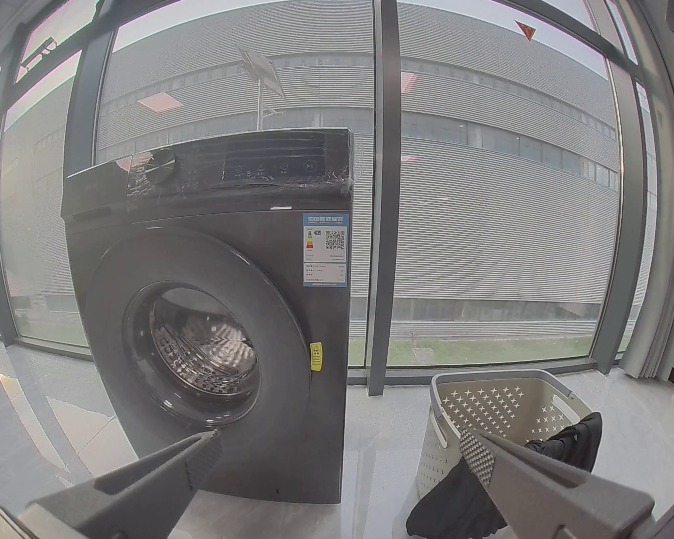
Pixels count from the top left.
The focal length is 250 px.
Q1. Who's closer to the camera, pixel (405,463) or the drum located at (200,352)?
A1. The drum located at (200,352), I think.

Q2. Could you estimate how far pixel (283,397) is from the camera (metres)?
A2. Somewhere near 0.394 metres.

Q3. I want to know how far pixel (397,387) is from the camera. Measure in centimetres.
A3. I'd estimate 105.0 centimetres.

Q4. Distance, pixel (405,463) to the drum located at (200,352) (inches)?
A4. It's about 26.9 inches.

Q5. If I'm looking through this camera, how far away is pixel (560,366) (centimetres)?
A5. Close to 105.8 centimetres.

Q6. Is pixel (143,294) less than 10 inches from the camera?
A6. No.

